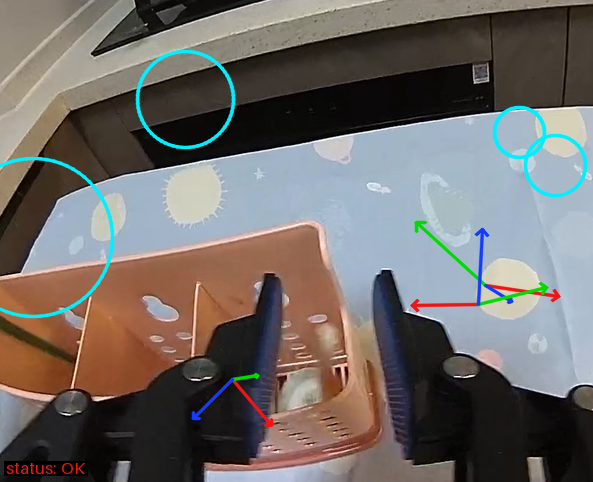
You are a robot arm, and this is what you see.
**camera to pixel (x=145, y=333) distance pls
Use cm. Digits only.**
22.5

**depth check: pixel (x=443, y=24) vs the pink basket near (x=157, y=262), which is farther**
pixel (x=443, y=24)

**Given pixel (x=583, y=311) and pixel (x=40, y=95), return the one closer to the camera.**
pixel (x=583, y=311)

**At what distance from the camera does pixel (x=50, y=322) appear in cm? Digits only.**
22.1

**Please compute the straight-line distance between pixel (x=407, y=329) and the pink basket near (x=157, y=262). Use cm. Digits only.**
12.0

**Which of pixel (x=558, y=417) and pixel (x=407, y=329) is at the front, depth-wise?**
pixel (x=558, y=417)

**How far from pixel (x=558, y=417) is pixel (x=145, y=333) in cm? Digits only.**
20.7

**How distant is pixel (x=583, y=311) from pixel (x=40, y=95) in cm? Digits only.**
81.9

